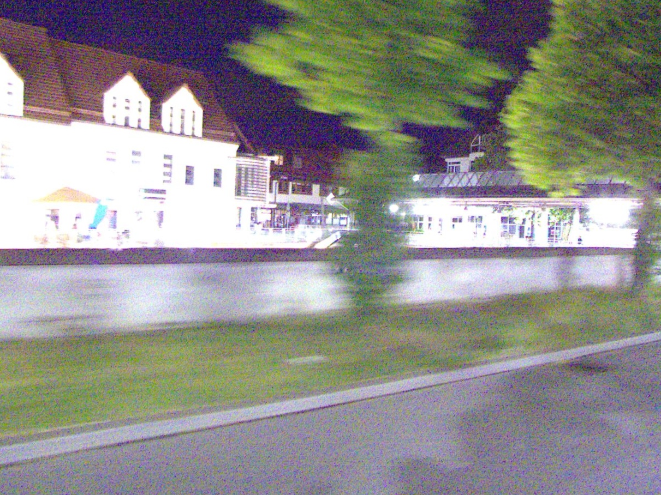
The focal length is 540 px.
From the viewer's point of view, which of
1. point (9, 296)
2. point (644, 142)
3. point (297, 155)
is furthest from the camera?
point (297, 155)

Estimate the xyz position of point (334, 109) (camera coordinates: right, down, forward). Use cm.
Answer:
(5, -167, 677)

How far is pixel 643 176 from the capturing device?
37.1 ft

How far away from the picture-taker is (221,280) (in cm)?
704

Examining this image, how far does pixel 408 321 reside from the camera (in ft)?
24.8

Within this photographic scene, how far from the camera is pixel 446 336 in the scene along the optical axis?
22.7 ft

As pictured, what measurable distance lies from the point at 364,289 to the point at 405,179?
1.38 m

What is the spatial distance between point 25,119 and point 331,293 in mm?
27218

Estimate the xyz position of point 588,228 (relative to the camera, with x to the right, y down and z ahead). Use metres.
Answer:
(29.40, -2.13, 64.76)

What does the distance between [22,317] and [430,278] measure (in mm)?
6445

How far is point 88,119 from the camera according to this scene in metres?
31.6

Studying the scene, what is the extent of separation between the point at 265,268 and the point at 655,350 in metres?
5.21

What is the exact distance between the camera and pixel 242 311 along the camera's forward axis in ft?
23.9

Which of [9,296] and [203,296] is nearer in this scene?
[9,296]

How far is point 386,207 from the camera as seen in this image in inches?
256

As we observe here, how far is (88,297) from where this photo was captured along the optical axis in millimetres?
6025

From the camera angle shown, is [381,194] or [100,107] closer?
[381,194]

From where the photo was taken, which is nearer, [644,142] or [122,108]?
[644,142]

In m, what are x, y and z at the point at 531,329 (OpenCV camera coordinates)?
(2.72, 1.07, 7.70)

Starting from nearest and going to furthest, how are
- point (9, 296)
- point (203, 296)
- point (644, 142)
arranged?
point (9, 296) → point (203, 296) → point (644, 142)

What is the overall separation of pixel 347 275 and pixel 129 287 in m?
2.65

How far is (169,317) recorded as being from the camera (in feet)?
21.7

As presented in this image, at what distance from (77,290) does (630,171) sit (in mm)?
10257
